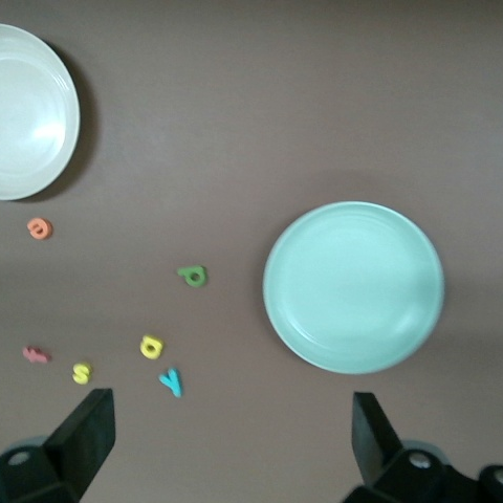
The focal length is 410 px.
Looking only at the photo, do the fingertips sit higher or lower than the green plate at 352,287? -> lower
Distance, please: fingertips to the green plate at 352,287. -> 13.3 in
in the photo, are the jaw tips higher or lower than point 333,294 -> lower
